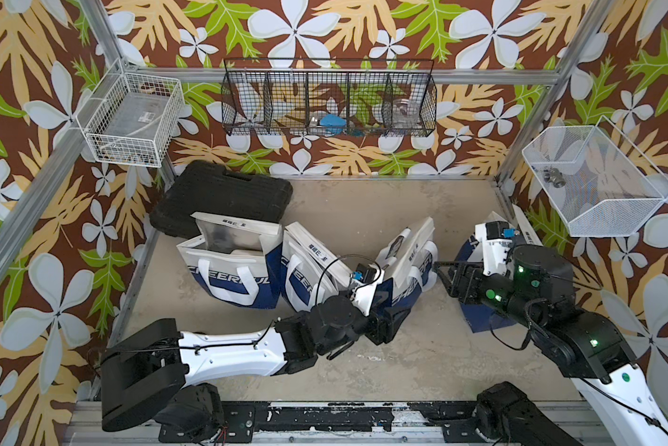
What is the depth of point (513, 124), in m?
1.106
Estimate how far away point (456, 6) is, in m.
0.822
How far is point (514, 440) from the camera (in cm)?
63.1
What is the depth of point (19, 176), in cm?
62.6
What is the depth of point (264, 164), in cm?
123.0
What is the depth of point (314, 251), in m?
0.722
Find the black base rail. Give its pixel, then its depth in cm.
(419, 421), 77.3 cm
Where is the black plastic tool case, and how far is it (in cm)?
(202, 188), 112.2 cm
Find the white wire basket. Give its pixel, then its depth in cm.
(130, 118), 86.4 cm
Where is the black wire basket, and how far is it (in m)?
(287, 97), 0.996 m
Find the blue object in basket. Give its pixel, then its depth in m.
(332, 123), 0.961 m
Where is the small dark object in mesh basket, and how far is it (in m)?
(553, 175), 0.864 m
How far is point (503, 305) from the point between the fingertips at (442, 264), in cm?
14.6
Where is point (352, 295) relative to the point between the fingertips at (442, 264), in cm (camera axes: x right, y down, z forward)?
-18.1, 5.5, -2.5
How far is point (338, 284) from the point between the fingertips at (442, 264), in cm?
20.9
